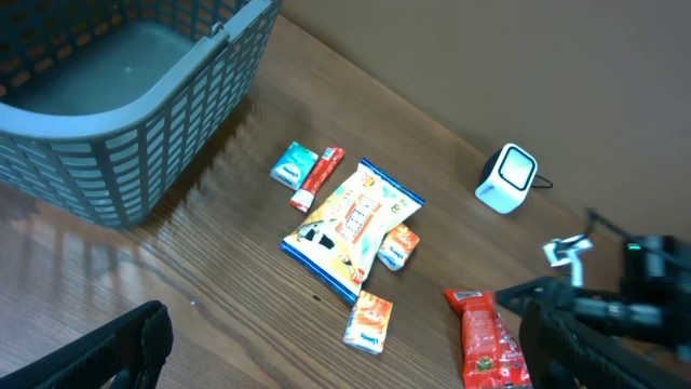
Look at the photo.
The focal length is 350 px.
Measured from the camera, point (569, 177) sits behind point (605, 319) by 14.7 inches.
Given point (555, 321) and point (35, 52), the farther one from the lens is point (35, 52).
Of point (436, 71) and point (154, 110), the one farther from the camera is point (436, 71).
Measured point to point, point (154, 110) and point (569, 177) are 33.3 inches apart.
